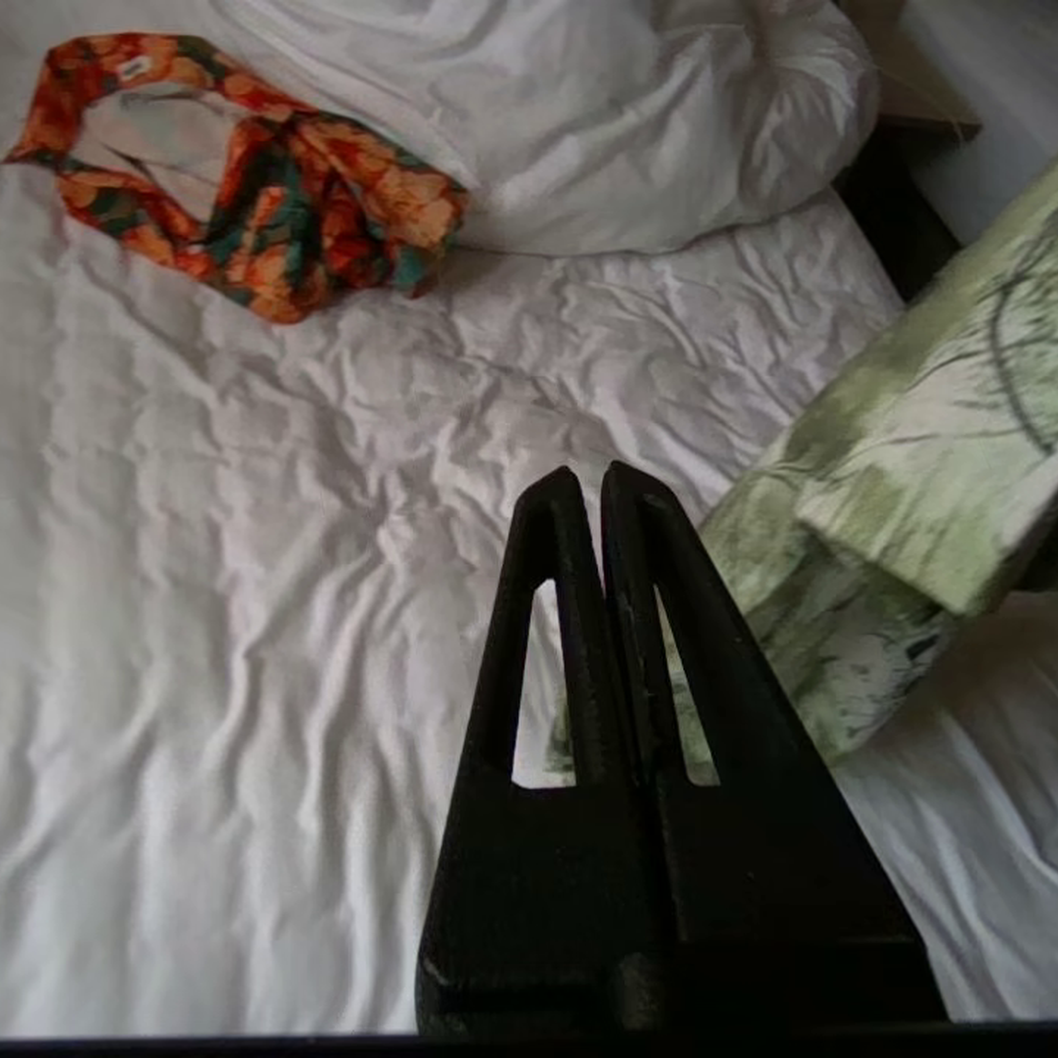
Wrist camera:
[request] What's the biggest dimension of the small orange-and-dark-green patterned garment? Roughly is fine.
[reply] 454 mm
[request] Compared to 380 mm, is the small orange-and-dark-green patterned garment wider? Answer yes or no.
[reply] no
